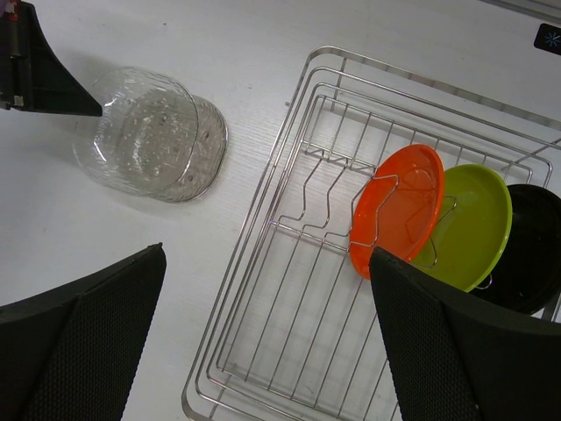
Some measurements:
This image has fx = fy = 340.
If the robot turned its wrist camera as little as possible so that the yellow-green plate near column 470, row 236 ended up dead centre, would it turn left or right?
Right

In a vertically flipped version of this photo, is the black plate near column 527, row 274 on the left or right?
Right

